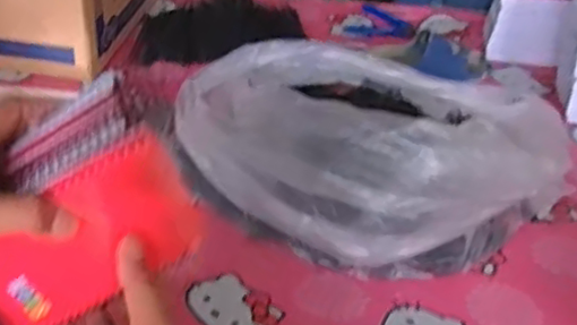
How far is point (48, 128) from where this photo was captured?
0.41 metres

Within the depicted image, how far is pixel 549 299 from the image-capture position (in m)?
0.73

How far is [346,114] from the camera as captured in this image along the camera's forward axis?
0.69 meters

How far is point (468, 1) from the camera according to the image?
4.117ft

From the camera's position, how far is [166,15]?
3.979ft

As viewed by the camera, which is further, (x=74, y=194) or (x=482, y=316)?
(x=482, y=316)

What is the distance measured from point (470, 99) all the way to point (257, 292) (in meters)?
0.34

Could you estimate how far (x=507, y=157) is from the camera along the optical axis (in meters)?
0.68

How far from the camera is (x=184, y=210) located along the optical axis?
1.334 ft

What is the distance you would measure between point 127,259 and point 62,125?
95 mm

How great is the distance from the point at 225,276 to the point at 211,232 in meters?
0.06

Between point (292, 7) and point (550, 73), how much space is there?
40.8 cm

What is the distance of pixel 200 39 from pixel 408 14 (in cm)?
36.9

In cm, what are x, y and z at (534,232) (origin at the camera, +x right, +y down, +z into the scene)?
(25.3, 7.7, 81.6)

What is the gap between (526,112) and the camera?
2.695 ft

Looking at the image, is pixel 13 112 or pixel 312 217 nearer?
pixel 13 112

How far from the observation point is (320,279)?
0.71 metres

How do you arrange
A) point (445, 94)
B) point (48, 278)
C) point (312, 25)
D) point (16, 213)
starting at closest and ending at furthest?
1. point (16, 213)
2. point (48, 278)
3. point (445, 94)
4. point (312, 25)

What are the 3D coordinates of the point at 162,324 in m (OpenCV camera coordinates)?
(-0.068, 0.088, 0.376)

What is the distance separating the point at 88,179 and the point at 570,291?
543mm

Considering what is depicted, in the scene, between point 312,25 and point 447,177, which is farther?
point 312,25

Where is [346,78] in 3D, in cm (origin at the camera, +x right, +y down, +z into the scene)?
(6.3, -9.6, 87.3)

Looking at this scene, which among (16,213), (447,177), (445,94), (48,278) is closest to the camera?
(16,213)
